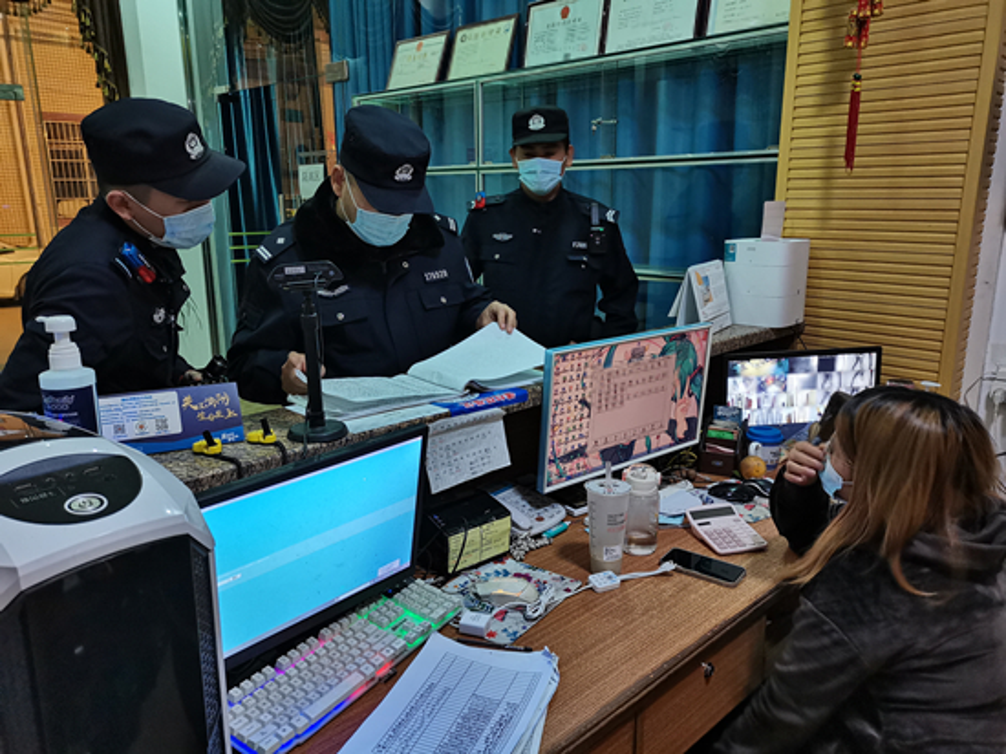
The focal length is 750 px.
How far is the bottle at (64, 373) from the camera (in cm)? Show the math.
Edge pixels: (62, 314), (71, 424)
Physical span ≈ 15.3 cm
Apparent span = √((71 − 62)² + (424 − 314)²) = 110 px
Distance from the camera = focal length × physical span ÷ apparent span = 750 × 15.3 ÷ 110 = 104.3 cm
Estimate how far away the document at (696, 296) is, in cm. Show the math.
Edge pixels: (712, 260), (713, 332)
Physical span ≈ 20.7 cm
Apparent span = √((713 − 712)² + (332 − 260)²) = 72 px
Distance from the camera = focal length × physical span ÷ apparent span = 750 × 20.7 ÷ 72 = 215.6 cm
